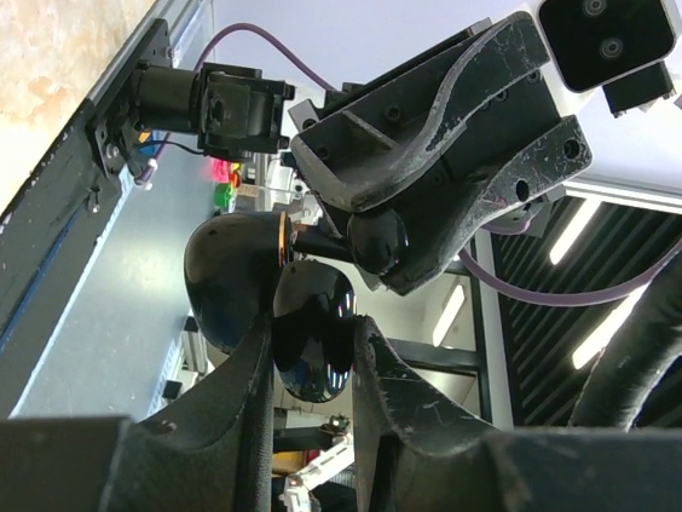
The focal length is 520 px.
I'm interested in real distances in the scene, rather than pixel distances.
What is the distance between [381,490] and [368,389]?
0.02 metres

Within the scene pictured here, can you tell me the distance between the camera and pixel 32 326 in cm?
38.1

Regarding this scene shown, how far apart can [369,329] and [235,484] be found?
0.07 m

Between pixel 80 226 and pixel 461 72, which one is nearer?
pixel 461 72

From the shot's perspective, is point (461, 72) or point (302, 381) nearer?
point (302, 381)

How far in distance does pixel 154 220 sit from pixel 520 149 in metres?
0.54

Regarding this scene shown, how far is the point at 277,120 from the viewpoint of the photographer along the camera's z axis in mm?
489

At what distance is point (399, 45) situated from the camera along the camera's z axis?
777 mm

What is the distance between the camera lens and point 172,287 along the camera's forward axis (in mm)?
776

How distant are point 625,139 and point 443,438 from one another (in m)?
0.95

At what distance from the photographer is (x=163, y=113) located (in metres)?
0.50

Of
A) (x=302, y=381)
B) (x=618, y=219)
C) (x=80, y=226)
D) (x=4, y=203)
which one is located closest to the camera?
(x=302, y=381)

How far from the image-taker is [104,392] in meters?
0.55

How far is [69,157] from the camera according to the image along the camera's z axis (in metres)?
0.41

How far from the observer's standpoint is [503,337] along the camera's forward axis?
488.0cm

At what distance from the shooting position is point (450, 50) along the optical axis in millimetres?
201

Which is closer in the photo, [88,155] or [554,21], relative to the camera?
[554,21]

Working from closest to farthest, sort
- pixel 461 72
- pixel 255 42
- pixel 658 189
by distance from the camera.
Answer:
pixel 461 72
pixel 255 42
pixel 658 189

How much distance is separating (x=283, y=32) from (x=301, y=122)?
0.64 m

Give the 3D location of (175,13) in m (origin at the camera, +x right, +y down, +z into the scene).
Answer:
(-0.195, -0.284, 0.604)

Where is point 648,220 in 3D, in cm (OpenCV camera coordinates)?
(189.9, -21.6, 330.3)

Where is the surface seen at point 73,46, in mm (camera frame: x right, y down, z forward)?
(-206, -160, 389)

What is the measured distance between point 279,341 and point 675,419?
11.454 ft
